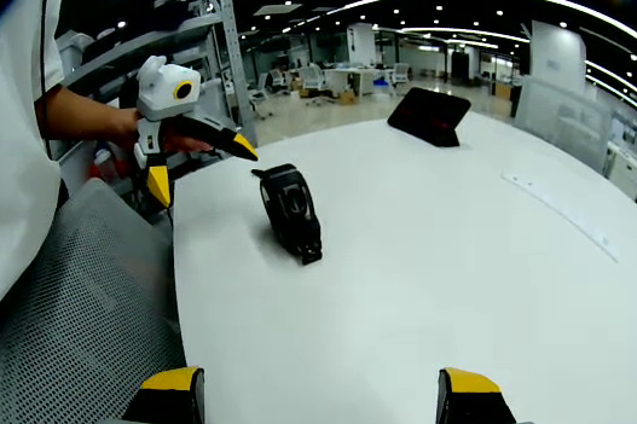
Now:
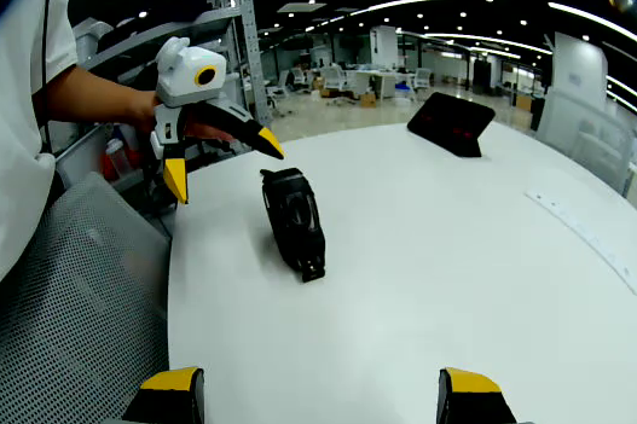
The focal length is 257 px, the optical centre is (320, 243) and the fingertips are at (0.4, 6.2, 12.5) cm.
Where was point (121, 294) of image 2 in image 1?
[130, 293]
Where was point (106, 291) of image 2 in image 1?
[116, 291]
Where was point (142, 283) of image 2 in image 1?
[147, 283]
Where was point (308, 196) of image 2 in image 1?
[303, 187]
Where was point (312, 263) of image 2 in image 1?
[310, 248]
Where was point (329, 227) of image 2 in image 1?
[321, 216]
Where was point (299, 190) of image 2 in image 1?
[294, 182]
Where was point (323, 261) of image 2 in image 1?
[320, 245]
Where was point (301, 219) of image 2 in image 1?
[298, 207]
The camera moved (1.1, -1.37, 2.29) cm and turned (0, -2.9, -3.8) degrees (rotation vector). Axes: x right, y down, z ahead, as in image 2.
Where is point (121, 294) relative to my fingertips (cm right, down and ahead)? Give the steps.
In image 1: (130, 293)
Lens distortion: too large to triangulate
Estimated depth ≈ 20.5 cm
Right of the camera ≈ -20.8 cm
Down from the camera ≈ 5.3 cm
From the fingertips = (right, down, depth) − fingertips = (-20.8, 5.3, 20.5) − (0.4, 6.2, 12.5) = (-21.2, -0.9, 8.0) cm
Between the fingers? no
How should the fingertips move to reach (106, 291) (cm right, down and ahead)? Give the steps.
In image 1: (116, 291)
Lens distortion: too large to triangulate
Estimated depth ≈ 18.6 cm
Right of the camera ≈ -21.3 cm
Down from the camera ≈ 4.8 cm
From the fingertips = (right, down, depth) − fingertips = (-21.3, 4.8, 18.6) − (0.4, 6.2, 12.5) = (-21.7, -1.4, 6.1) cm
Between the fingers? no
